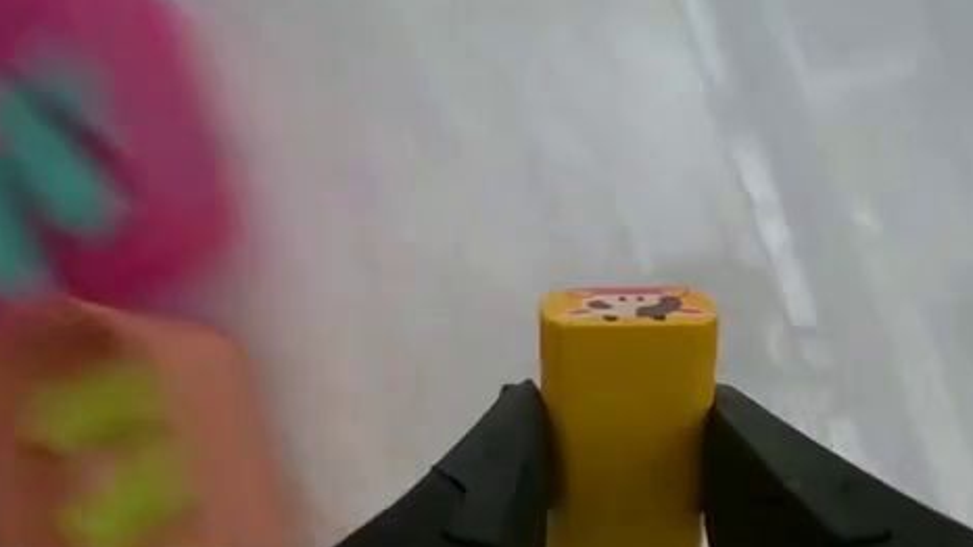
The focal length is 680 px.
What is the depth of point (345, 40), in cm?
25.8
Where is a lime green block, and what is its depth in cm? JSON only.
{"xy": [97, 408], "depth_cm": 25.6}
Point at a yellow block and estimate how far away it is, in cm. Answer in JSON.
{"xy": [625, 335], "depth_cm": 8.8}
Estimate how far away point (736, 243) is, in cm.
23.0
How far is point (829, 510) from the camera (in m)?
0.064
